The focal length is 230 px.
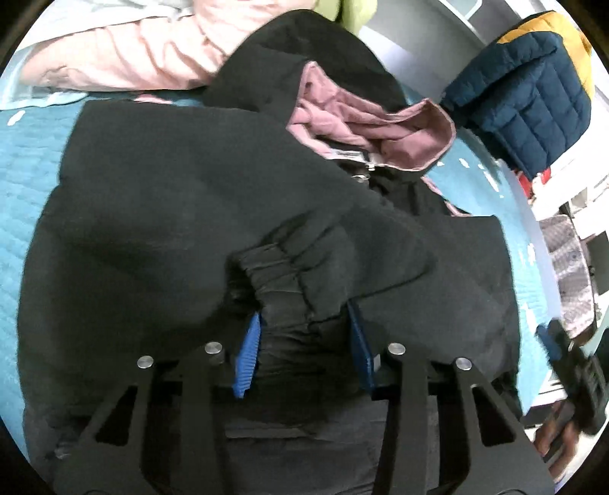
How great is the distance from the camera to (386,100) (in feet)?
0.840

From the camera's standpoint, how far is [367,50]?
225mm

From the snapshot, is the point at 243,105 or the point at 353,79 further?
the point at 353,79

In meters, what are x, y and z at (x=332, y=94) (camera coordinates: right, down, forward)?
(0.033, -0.182, 0.239)

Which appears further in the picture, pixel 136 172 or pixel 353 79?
pixel 353 79

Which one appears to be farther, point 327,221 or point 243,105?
point 243,105

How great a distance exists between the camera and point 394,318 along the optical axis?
12.1 cm

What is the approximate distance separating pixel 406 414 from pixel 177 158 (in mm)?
152

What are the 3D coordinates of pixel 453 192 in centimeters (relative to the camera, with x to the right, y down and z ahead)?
(33.1, -11.9, 43.7)

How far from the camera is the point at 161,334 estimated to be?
0.091 meters

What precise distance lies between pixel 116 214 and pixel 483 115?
2.717 ft

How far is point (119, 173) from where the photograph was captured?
100 millimetres

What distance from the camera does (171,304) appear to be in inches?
3.88

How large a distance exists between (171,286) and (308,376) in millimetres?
80

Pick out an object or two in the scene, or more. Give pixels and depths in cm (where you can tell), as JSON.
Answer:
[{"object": "hooded jacket", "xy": [182, 213], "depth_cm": 11.0}, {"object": "bedding", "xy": [133, 50]}, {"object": "quilted puffer jacket", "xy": [529, 102]}]

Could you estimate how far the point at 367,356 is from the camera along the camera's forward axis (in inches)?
2.81

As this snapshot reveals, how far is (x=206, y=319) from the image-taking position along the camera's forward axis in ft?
0.330

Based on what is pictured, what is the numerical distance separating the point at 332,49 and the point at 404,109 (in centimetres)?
12.0
